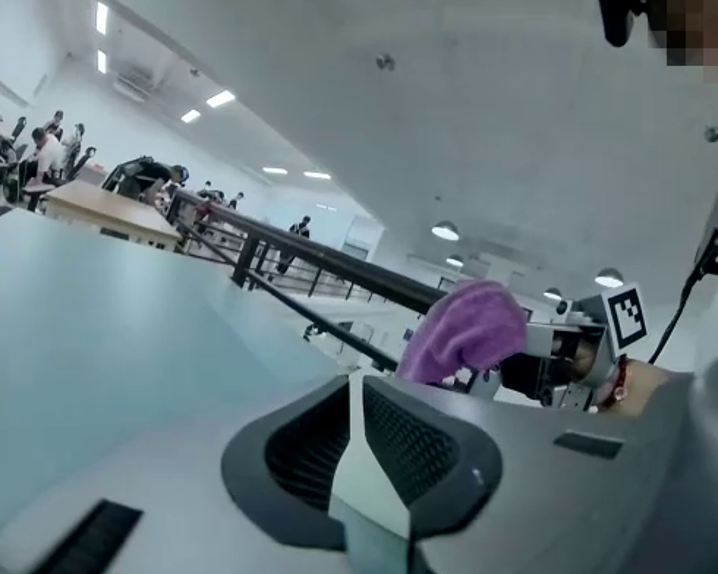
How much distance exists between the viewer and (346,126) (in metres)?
2.788

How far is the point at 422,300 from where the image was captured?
551 mm

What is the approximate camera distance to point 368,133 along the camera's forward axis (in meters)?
3.090

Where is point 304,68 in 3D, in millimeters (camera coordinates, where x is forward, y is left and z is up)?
(1785, 639, 2482)

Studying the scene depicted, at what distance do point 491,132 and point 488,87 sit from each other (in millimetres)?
705

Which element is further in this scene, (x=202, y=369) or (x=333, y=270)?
(x=333, y=270)

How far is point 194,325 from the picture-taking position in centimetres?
40.1

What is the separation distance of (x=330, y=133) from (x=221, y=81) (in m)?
1.617

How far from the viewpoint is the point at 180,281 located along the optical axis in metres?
0.550

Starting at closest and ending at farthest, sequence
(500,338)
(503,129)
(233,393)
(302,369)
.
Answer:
(500,338) → (233,393) → (302,369) → (503,129)

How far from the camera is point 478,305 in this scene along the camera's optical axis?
182 millimetres

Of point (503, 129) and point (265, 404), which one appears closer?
point (265, 404)

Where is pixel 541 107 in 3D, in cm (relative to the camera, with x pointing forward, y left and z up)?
(164.2, -216.4, 203.5)

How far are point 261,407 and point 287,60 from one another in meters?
3.004

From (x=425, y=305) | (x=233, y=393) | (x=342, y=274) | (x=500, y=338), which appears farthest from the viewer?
(x=342, y=274)

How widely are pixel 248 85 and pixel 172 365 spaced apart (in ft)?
8.919

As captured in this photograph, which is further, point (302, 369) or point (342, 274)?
point (342, 274)

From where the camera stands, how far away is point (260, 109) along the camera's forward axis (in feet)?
6.176

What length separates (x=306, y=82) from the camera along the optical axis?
1.944 m

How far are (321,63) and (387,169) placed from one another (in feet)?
7.667

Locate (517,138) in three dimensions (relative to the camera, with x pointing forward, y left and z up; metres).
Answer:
(2.219, -2.182, 1.965)

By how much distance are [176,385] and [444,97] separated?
137.26 inches

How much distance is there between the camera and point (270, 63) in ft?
5.095
